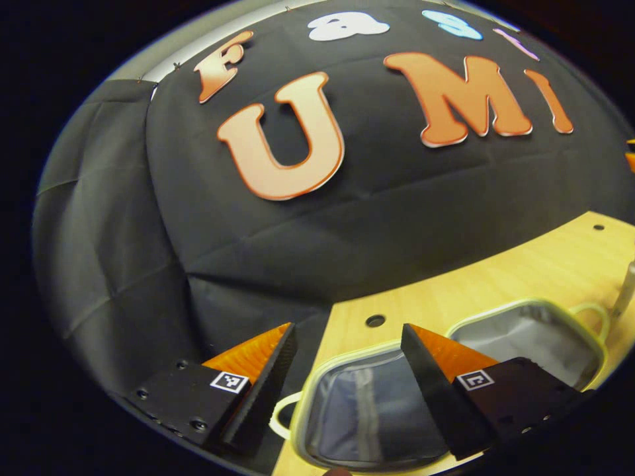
Question: Give me the depth of pixel column 462, row 385. (in mm) Number only.
Answer: 49

Question: From the camera, how far is pixel column 241, row 143? (in mm) Number only.
Answer: 485

Question: depth from camera for pixel column 334, row 178
(in mm) Number only.
Answer: 468

Question: what depth is pixel column 271, row 94 at
(in mm) Number only.
Answer: 423

Question: Kindly provide the distance between pixel column 241, row 143 and pixel column 271, row 94. (in mm) Number only.
Answer: 171

Question: Check whether the distance from the camera to pixel column 466, row 143 exceeds 200 mm. Answer yes or no.
Answer: Yes

Question: Straight-line distance, pixel column 286, row 221 to pixel column 334, row 178? (in mm) Number only.
Answer: 170

Question: What depth would a depth sensor at the camera report for pixel column 294, row 109? (in mm) Number only.
Answer: 421

